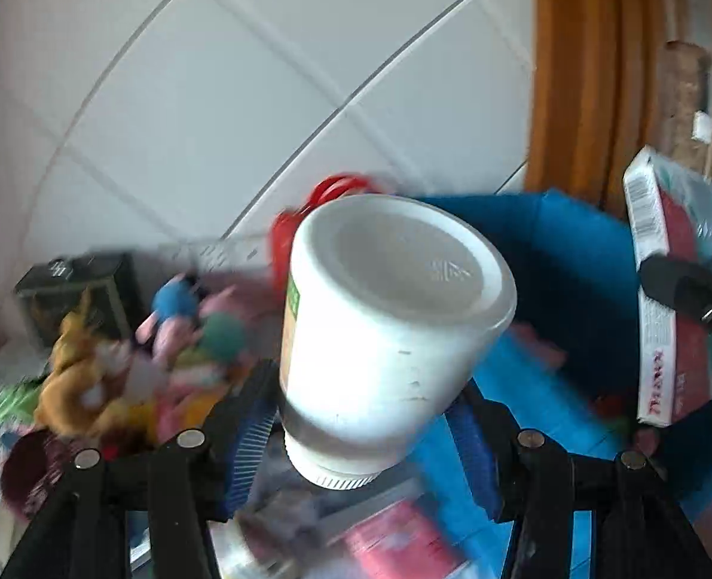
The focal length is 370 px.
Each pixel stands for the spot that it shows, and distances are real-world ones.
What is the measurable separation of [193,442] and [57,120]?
769 mm

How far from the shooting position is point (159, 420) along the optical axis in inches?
15.93

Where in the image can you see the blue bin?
(567, 257)

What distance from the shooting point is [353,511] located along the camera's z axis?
1.318ft

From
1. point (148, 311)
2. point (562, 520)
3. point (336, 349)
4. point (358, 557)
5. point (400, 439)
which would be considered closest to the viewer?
point (562, 520)

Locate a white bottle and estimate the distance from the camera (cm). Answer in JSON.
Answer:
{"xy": [388, 334], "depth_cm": 7.0}

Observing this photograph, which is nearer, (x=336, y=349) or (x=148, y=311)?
(x=336, y=349)

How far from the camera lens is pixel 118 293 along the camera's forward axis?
59.9 cm

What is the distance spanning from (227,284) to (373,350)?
2.533ft

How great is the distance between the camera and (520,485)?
0.068 meters

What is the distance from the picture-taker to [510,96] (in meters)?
0.799

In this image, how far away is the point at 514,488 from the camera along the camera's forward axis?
6.8 centimetres

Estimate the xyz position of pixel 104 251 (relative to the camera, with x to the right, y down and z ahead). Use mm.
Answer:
(-532, -74, 646)

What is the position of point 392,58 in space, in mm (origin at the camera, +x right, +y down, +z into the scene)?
(80, -499, 683)

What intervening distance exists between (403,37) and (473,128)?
0.280 metres

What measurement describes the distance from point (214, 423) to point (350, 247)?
0.186 ft

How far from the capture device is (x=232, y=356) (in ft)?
2.009

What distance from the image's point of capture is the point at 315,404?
9.4 cm

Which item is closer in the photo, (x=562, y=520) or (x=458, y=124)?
(x=562, y=520)
